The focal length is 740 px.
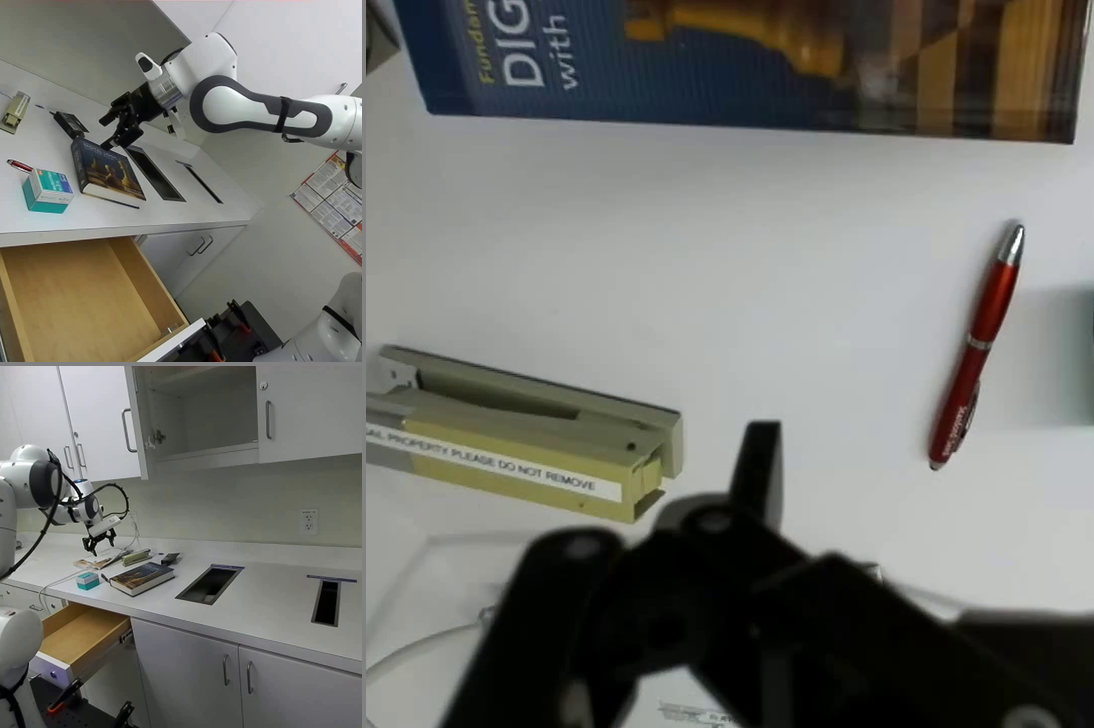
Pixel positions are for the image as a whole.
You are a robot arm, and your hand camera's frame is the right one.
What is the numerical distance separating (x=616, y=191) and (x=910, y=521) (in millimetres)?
229

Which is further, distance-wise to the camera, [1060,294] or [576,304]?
[576,304]

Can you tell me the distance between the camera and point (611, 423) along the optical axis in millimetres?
405

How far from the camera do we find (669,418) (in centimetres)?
40.6

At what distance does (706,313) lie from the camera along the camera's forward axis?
370 millimetres

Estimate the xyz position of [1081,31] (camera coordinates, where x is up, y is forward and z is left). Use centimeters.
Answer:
(10.3, 21.8, -10.8)

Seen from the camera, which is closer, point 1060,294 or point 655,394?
point 1060,294

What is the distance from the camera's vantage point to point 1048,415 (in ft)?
1.098

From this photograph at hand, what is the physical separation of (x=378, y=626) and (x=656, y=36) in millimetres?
512

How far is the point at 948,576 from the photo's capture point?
1.354ft

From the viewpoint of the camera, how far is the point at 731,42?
0.839ft

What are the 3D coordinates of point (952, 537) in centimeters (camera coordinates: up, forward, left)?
(-9.6, 39.6, -12.2)

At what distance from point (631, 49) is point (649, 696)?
0.463 metres

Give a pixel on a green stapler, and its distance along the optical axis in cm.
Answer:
(502, 436), 39.1 cm

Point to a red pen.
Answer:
[979, 345]

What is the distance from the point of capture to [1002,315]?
308 mm

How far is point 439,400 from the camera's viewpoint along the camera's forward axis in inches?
16.62

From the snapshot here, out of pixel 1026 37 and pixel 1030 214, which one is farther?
pixel 1030 214

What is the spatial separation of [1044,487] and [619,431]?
0.221 meters
